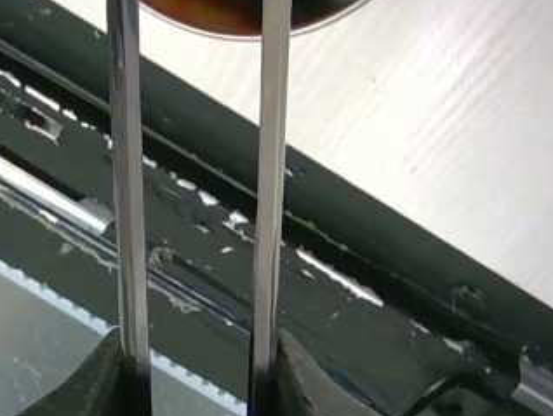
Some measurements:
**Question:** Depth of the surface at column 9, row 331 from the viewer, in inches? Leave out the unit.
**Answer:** 16

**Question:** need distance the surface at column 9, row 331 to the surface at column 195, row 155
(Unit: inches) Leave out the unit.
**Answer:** 7

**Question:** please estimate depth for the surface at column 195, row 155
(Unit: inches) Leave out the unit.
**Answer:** 12

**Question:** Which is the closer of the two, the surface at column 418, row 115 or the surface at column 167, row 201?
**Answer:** surface at column 418, row 115

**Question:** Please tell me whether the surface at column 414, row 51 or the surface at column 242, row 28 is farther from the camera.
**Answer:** surface at column 414, row 51

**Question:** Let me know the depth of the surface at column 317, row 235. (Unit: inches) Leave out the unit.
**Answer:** 13

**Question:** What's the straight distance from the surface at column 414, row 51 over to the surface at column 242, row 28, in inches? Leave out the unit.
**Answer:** 3

